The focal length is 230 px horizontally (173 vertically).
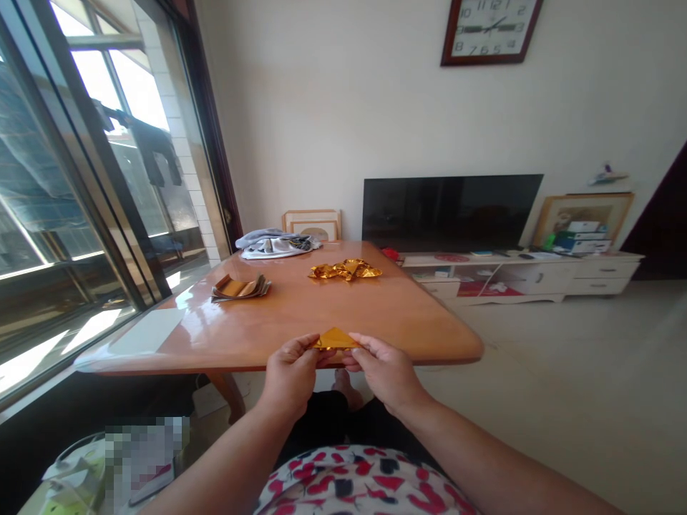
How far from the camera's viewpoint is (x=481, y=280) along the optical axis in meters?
2.059

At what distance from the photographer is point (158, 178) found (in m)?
2.362

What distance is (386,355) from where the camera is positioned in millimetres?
324

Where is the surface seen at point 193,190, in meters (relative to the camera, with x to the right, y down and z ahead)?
(-1.060, -0.632, 1.543)

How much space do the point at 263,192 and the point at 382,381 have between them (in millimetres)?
2006

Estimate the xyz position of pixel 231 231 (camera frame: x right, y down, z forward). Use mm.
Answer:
(-847, -260, 1657)

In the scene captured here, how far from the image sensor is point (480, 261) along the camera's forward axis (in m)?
1.844

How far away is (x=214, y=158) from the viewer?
1.428 metres

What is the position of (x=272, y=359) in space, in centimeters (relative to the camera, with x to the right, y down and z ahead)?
(-10.2, 19.3, 31.1)

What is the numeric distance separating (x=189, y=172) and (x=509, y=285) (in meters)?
2.736

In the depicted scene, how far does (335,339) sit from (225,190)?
5.372ft

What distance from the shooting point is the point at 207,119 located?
132.9 centimetres

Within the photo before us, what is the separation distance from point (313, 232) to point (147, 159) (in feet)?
6.927

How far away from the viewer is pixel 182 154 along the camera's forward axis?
1.439 metres

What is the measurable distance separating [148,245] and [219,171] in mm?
937

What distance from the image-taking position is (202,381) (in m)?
1.128

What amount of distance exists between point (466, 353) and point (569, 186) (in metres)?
2.357

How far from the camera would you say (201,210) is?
64.54 inches
